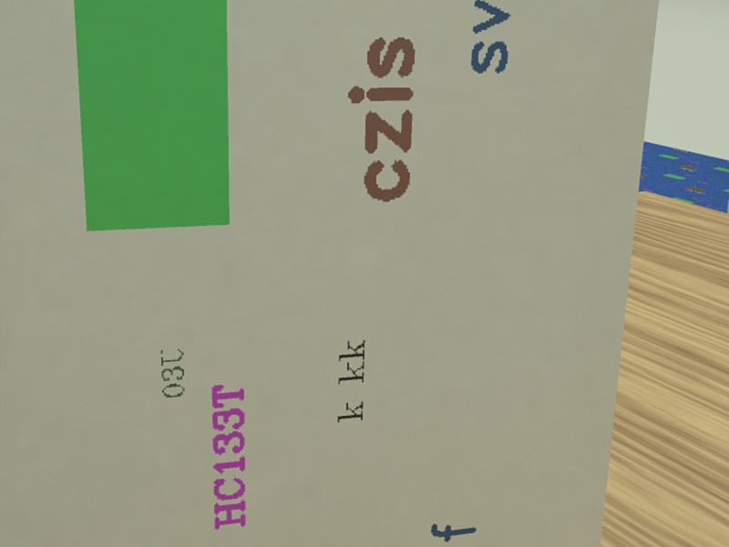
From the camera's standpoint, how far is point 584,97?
0.751 feet

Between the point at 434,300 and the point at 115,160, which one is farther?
the point at 434,300

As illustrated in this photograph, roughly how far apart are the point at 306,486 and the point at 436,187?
0.243ft

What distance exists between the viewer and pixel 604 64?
8.97 inches

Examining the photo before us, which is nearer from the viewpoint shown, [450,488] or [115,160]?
[115,160]

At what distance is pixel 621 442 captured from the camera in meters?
0.42

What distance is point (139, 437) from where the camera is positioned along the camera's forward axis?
0.23 metres

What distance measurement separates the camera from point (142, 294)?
21.5 centimetres

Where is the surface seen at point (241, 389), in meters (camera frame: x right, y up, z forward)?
(-0.027, -0.025, 0.228)

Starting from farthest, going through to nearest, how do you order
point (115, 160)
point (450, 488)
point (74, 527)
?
point (450, 488) > point (74, 527) > point (115, 160)

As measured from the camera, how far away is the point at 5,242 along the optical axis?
0.20 m

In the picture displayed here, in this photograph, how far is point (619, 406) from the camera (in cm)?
45.3

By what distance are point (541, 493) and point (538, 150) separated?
0.09 metres

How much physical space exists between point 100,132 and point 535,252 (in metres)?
0.10

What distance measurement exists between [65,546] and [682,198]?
4.46 m

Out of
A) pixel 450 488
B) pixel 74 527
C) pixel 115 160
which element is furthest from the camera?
pixel 450 488

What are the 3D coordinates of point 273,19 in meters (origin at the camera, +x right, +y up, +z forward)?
(-0.018, 0.050, 0.206)

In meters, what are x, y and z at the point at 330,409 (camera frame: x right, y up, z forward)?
(-0.008, -0.030, 0.235)

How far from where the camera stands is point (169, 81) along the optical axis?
204 millimetres

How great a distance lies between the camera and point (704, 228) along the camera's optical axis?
29.34 inches

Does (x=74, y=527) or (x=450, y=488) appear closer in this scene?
(x=74, y=527)

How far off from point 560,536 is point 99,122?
0.495 ft

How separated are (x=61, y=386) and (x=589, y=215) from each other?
121 mm
